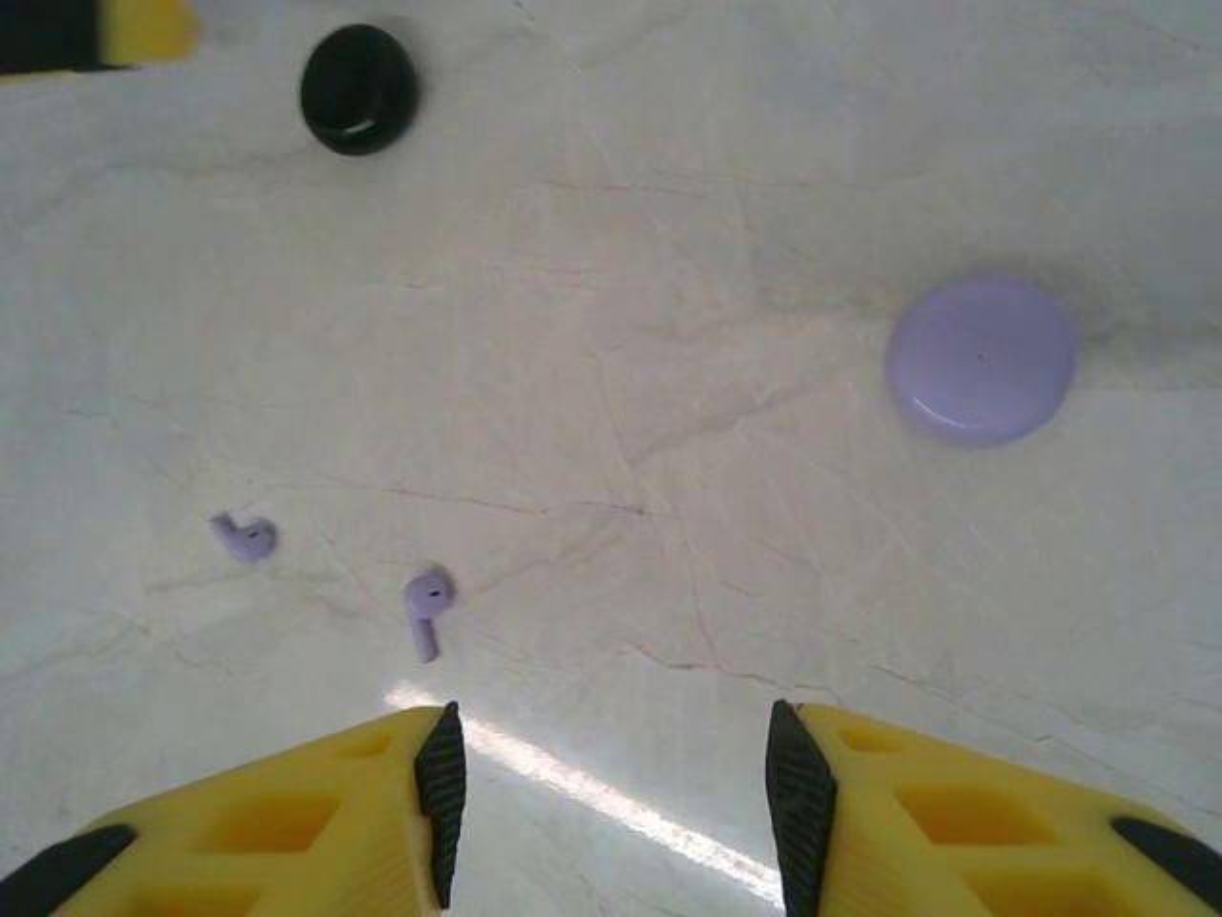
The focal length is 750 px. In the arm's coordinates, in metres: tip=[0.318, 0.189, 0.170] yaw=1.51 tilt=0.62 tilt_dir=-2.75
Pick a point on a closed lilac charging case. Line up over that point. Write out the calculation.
Closed lilac charging case: pixel (980, 358)
Spot straight below the gripper: (759, 608)
Gap right in the picture ≈ 0.066 m
Gap up in the picture ≈ 0.073 m
Picture right, in the arm's axes = (cos(yaw), sin(yaw)) = (cos(1.51), sin(1.51)) = (0.061, 0.998)
Picture up, in the arm's axes = (-sin(yaw), cos(yaw)) = (-0.998, 0.061)
Move = gap right × picture right + gap up × picture up = 0.066 × (0.061, 0.998) + 0.073 × (-0.998, 0.061) = (-0.069, 0.070) m
Goal = tip + move = (0.318, 0.189) + (-0.069, 0.070) = (0.249, 0.259) m
Distance to move = √((-0.069)² + 0.070²) = 0.098 m
Already lined up (within 0.02 m)? 0.098 ≥ 0.02, so no
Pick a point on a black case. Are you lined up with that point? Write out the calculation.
Black case: pixel (358, 88)
Spot straight below the gripper: (759, 608)
Gap right in the picture ≈ -0.143 m
Gap up in the picture ≈ 0.197 m
Picture right, in the arm's axes = (cos(yaw), sin(yaw)) = (cos(1.51), sin(1.51)) = (0.061, 0.998)
Picture up, in the arm's axes = (-sin(yaw), cos(yaw)) = (-0.998, 0.061)
Move = gap right × picture right + gap up × picture up = -0.143 × (0.061, 0.998) + 0.197 × (-0.998, 0.061) = (-0.205, -0.131) m
Goal = tip + move = (0.318, 0.189) + (-0.205, -0.131) = (0.113, 0.058) m
Distance to move = √((-0.205)² + (-0.131)²) = 0.243 m
Lined up (within 0.02 m)? 0.243 ≥ 0.02, so no
